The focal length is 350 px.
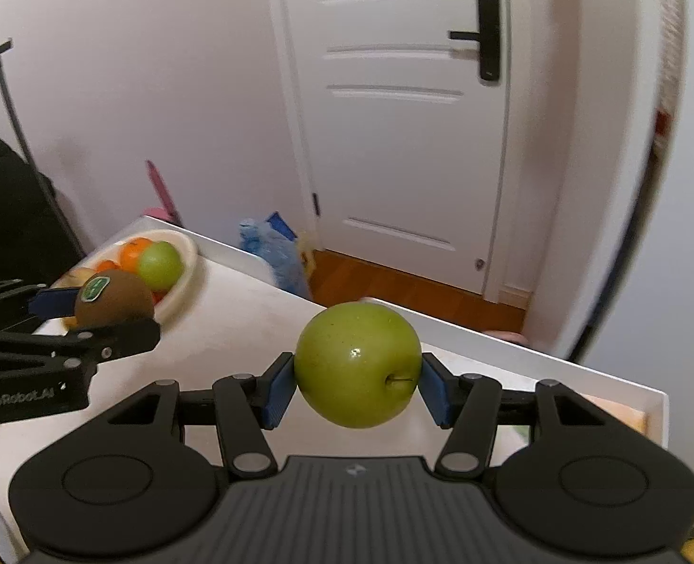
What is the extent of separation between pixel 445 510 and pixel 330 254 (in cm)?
161.2

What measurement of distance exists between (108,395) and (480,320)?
122.1cm

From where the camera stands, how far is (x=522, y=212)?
3.354 feet

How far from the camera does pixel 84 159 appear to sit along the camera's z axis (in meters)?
0.682

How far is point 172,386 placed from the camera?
0.279 ft

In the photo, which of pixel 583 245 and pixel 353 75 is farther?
pixel 353 75

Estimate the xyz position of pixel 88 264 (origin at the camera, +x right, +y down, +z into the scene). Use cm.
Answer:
(-35.5, -2.2, 39.1)

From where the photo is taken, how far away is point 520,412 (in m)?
0.084

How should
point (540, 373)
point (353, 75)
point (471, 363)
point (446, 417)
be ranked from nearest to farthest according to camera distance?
point (446, 417) → point (540, 373) → point (471, 363) → point (353, 75)

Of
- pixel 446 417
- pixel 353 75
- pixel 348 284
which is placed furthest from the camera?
pixel 348 284

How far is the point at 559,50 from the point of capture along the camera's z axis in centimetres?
64.8

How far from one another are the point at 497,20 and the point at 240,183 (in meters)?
0.988

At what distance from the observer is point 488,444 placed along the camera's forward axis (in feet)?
0.201

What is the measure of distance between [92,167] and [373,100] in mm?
881

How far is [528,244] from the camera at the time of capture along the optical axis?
1.082 m

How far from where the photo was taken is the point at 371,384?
0.365 ft

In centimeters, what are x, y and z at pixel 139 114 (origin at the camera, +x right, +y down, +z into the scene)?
(-57.3, -45.8, 77.2)

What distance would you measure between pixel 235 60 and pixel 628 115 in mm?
1163

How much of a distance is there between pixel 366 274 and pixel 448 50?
0.959 metres

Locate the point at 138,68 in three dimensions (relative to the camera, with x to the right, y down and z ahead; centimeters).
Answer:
(-57.0, -57.5, 70.7)

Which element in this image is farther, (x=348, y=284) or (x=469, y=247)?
(x=348, y=284)

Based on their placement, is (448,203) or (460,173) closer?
(460,173)

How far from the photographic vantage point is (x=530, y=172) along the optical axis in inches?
36.51
